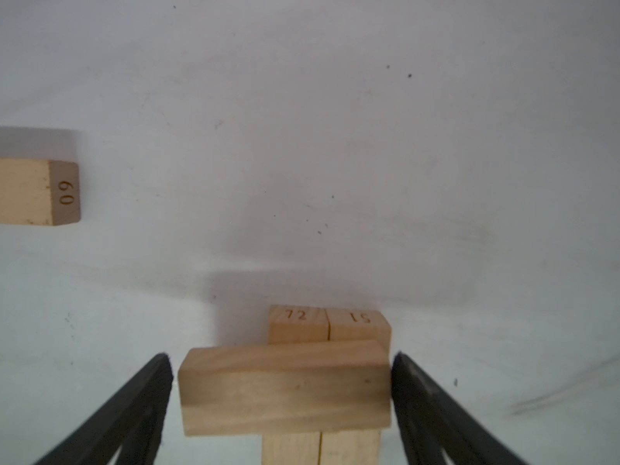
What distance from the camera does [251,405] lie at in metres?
0.093

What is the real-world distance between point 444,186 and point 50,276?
17.9 centimetres

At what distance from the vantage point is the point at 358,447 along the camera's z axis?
11.6cm

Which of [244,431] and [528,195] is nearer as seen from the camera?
[244,431]

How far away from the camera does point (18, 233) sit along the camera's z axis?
0.103 m

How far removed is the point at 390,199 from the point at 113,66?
127 mm

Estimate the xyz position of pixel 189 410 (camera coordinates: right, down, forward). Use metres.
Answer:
(-0.042, 0.058, 0.088)

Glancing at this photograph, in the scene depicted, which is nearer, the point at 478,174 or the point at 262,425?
the point at 262,425

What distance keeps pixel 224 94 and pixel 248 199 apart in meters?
0.042

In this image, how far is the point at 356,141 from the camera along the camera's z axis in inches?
4.36

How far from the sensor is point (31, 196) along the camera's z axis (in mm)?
88

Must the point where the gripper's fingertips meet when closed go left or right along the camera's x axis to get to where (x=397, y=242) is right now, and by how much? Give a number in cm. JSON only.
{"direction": "right", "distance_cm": 5.0}

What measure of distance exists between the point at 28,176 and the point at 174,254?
0.198 ft

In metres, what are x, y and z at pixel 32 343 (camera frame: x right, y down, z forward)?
(-0.132, 0.049, 0.111)

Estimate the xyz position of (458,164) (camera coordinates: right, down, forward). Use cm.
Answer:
(6.1, -2.7, 11.6)

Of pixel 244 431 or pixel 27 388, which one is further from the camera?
pixel 27 388

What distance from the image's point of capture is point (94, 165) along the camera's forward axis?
0.332 feet

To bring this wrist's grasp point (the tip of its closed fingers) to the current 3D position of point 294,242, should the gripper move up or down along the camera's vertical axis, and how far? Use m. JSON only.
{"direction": "up", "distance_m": 0.042}

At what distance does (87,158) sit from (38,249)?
4.6 cm

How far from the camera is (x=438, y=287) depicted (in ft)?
0.407

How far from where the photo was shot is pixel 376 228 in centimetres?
11.7

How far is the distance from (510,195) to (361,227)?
0.207ft

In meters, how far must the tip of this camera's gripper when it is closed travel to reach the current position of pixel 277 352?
0.006

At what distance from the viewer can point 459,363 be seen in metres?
0.131

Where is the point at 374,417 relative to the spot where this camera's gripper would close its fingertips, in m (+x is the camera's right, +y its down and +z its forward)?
(0.035, 0.015, 0.003)
